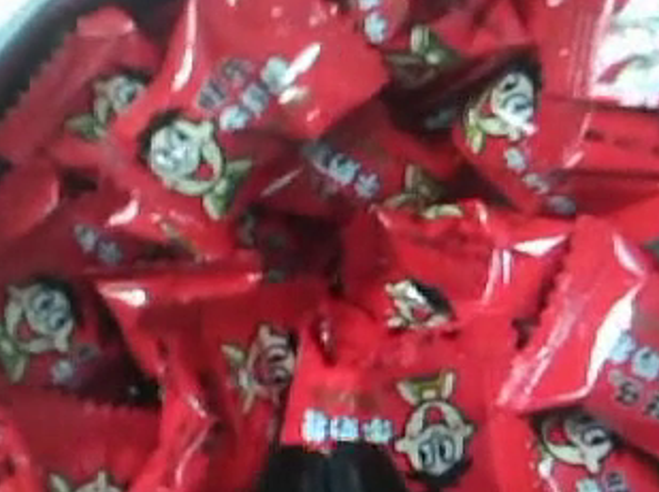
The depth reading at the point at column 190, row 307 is 15.5 centimeters.
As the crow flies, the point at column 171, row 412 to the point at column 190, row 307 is 1.7 centimeters.
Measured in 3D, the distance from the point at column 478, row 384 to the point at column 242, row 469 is 3.8 centimeters.
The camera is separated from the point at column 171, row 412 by 16.0 centimeters.
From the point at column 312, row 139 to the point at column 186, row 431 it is 4.8 centimeters.
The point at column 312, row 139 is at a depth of 15.4 centimeters.
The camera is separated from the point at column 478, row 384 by 15.6 centimeters.
